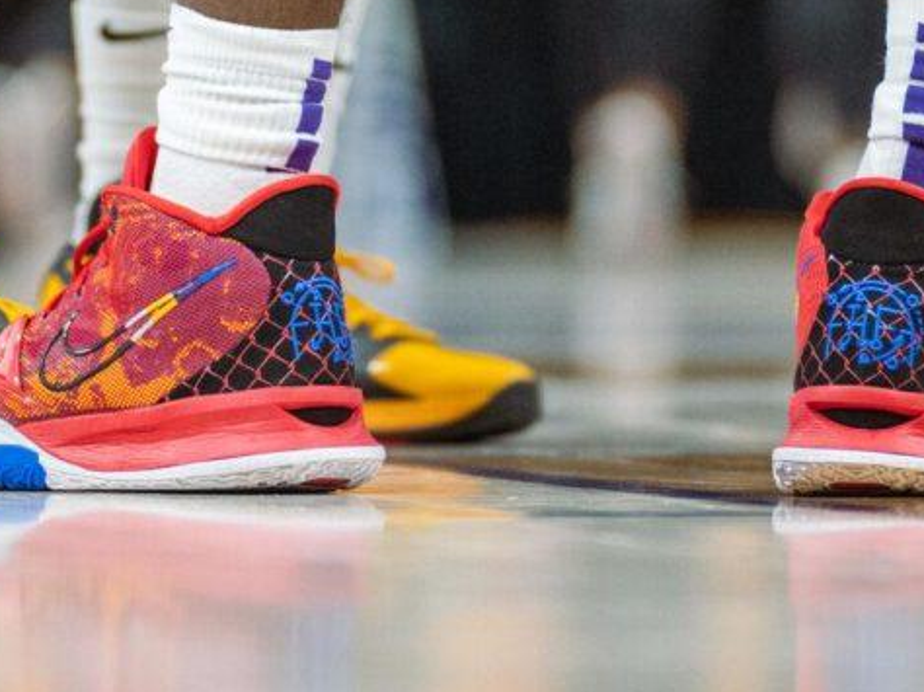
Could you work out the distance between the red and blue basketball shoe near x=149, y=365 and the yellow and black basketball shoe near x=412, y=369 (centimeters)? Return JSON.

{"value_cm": 42.6}

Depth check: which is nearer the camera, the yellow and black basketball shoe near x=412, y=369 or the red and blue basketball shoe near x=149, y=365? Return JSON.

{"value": "red and blue basketball shoe"}

